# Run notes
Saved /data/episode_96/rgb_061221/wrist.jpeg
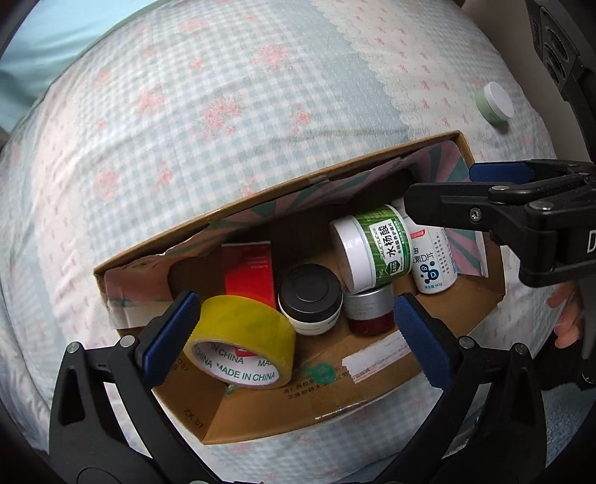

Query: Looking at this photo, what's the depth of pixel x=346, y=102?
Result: 233mm
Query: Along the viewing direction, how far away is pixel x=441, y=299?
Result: 195mm
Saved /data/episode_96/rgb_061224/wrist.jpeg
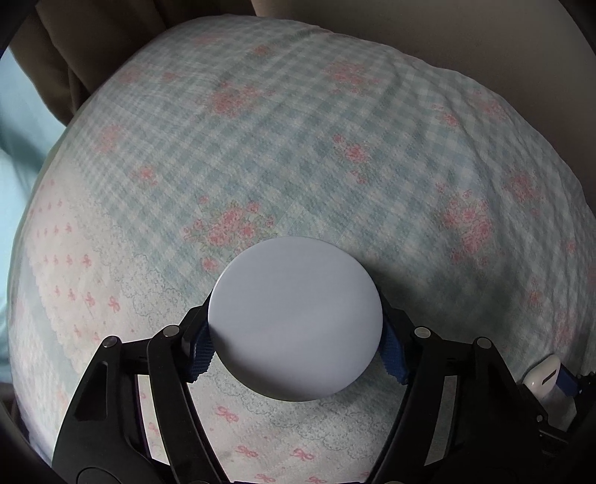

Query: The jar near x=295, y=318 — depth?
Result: 77mm
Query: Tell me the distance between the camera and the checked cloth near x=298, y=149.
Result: 149mm
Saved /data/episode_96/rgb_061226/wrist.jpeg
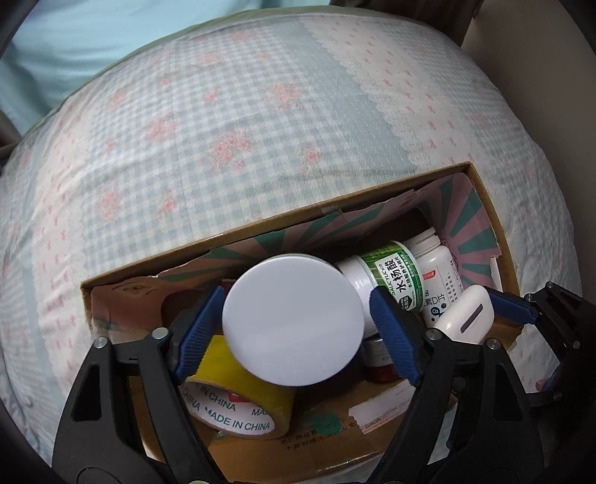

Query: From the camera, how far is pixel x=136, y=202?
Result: 213mm
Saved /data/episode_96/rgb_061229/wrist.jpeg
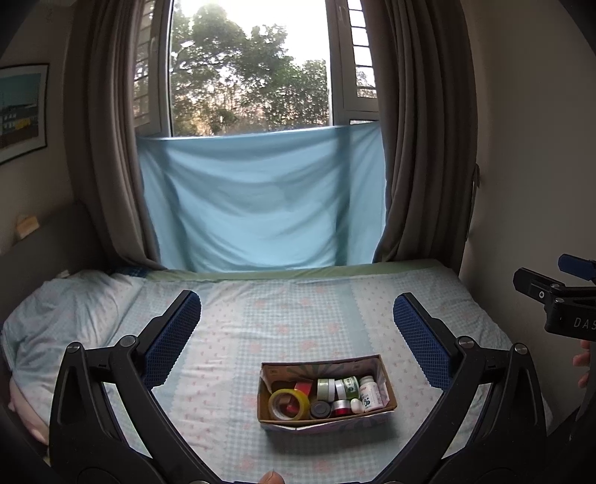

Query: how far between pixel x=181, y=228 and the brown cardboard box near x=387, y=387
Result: 1236mm
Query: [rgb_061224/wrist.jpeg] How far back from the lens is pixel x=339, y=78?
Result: 170mm
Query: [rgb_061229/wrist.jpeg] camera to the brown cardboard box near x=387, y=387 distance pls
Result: 426mm
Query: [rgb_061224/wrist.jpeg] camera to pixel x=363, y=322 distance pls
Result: 77mm
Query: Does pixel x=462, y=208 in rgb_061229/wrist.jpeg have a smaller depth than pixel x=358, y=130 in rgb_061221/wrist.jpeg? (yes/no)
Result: no
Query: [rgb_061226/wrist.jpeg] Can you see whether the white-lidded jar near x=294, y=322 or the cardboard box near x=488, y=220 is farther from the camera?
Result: the cardboard box
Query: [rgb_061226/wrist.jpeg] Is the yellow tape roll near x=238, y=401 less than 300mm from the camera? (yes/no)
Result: yes
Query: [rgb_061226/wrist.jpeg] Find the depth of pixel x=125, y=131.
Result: 237mm
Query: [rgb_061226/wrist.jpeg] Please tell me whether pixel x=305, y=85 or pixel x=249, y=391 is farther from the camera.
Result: pixel x=305, y=85
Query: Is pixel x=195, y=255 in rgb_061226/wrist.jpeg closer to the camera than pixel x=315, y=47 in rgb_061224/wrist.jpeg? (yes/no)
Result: yes
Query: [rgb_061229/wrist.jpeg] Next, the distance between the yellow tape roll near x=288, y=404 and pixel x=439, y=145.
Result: 1086mm
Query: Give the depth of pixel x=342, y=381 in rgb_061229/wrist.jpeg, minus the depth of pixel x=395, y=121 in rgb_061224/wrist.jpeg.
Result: 330mm
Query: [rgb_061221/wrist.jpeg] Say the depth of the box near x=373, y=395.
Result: 133mm
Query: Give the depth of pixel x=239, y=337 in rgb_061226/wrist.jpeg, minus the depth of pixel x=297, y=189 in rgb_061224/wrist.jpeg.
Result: -68mm
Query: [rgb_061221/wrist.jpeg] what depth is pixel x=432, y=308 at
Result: 191mm
